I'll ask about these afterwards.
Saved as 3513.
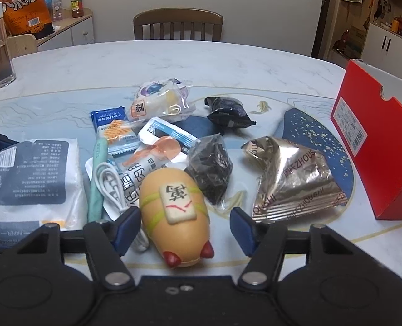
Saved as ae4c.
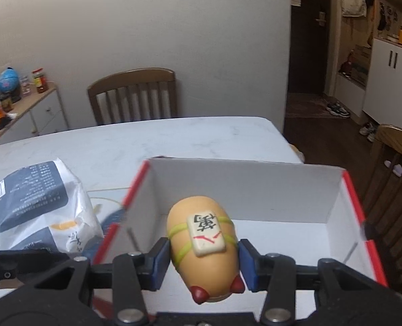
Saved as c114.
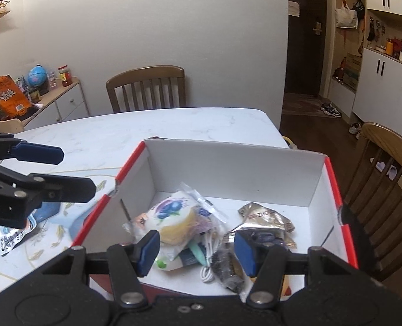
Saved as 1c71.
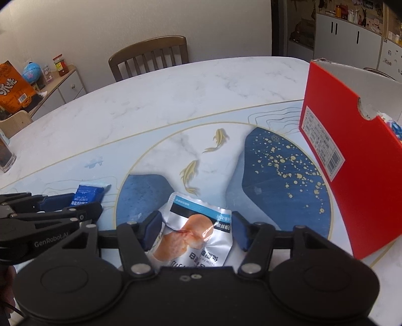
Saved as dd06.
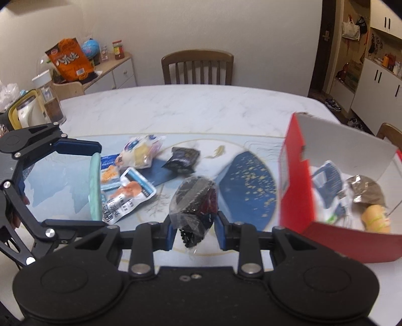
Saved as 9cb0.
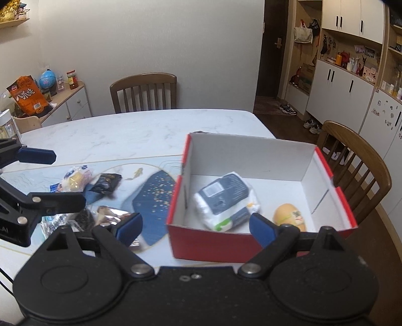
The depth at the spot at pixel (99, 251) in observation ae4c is 21.9 cm.
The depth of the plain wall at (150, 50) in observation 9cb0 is 102.4 cm.
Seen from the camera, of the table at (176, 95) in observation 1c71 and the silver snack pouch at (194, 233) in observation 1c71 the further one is the table.
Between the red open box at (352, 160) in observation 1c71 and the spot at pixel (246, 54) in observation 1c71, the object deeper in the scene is the spot at pixel (246, 54) in observation 1c71.
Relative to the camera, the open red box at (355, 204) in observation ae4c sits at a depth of 25.2 cm.
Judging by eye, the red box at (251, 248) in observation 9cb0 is 22.9 cm from the camera.
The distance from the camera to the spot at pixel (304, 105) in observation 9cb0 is 228.5 cm.
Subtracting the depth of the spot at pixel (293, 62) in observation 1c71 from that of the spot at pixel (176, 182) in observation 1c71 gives -23.4 cm.
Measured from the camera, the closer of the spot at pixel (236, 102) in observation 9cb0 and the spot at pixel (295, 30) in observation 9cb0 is the spot at pixel (236, 102) in observation 9cb0.
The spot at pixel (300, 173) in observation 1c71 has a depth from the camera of 20.0 cm.
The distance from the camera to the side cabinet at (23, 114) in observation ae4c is 91.3 cm.
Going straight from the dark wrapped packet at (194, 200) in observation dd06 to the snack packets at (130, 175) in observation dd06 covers 20.8 cm.
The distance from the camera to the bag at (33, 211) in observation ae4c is 14.5 cm.
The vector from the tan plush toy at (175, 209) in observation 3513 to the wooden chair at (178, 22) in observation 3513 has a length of 117.6 cm.
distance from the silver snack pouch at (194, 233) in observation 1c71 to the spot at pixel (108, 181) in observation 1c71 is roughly 15.3 cm
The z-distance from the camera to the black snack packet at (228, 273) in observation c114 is 22.0 cm.
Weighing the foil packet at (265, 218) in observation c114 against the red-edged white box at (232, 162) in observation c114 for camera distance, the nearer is the foil packet.
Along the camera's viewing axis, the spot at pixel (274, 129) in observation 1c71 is 25.5 cm out.
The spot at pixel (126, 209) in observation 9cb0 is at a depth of 35.5 cm.
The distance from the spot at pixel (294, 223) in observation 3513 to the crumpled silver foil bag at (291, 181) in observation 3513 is 4.1 cm.
